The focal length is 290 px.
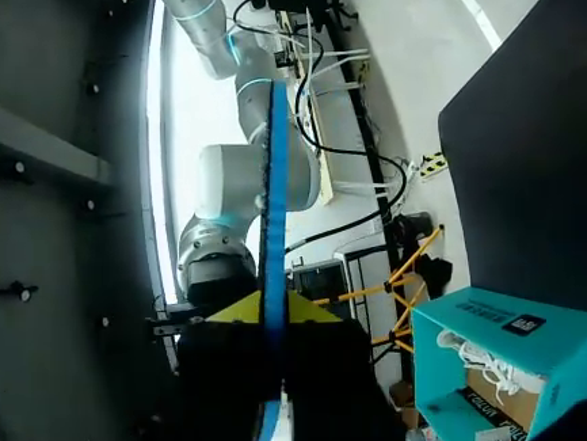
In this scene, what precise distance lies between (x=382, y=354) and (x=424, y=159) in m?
2.056

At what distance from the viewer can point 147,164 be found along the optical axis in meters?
2.776

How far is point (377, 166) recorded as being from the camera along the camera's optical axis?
3.162 m

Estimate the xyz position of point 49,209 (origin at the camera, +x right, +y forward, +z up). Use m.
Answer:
(-2.302, 1.977, 0.025)

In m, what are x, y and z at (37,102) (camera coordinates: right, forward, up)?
(-2.471, 1.731, 1.059)

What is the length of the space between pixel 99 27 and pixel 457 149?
452.1 centimetres

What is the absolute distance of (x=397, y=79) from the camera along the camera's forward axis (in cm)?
213.2

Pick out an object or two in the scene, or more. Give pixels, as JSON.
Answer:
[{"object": "insole", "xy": [274, 178]}]

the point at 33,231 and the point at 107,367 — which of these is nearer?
the point at 33,231

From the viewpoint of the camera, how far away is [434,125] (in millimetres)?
1800

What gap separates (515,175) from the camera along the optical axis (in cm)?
35.8

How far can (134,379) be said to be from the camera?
2645mm

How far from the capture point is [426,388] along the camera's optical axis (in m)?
0.543

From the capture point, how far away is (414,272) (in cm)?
239.2

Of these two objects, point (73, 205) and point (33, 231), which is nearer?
point (33, 231)

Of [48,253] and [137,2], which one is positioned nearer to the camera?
[48,253]

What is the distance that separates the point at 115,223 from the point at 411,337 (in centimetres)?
335.4

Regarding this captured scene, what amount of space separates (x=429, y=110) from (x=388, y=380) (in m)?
2.974
